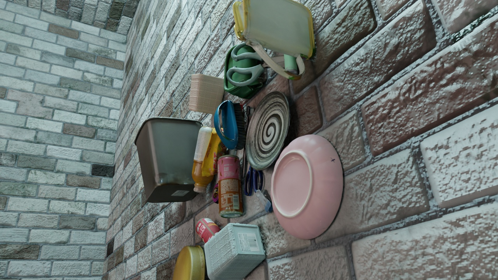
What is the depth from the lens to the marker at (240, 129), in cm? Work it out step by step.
Edge pixels: (239, 103), (240, 149)
Actual size across the line of sight ≈ 12.4 cm
Size in the image = √((240 − 239)² + (149 − 103)²) = 46 px
Focal length ≈ 360 px
Depth = focal length × actual size ÷ size in the image = 360 × 12.4 ÷ 46 = 97.0 cm
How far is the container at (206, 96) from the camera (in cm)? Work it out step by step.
Edge pixels: (206, 75), (207, 113)
Actual size across the line of sight ≈ 11.7 cm
Size in the image = √((207 − 206)² + (113 − 75)²) = 38 px
Depth = focal length × actual size ÷ size in the image = 360 × 11.7 ÷ 38 = 110.8 cm
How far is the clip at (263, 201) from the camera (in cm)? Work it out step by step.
Edge pixels: (257, 189), (271, 212)
Actual size across the line of sight ≈ 5.7 cm
Size in the image = √((271 − 257)² + (212 − 189)²) = 27 px
Depth = focal length × actual size ÷ size in the image = 360 × 5.7 ÷ 27 = 76.0 cm
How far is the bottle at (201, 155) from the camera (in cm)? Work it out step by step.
Edge pixels: (202, 126), (202, 193)
Actual size across the line of sight ≈ 19.1 cm
Size in the image = 193 − 126 = 67 px
Depth = focal length × actual size ÷ size in the image = 360 × 19.1 ÷ 67 = 102.6 cm
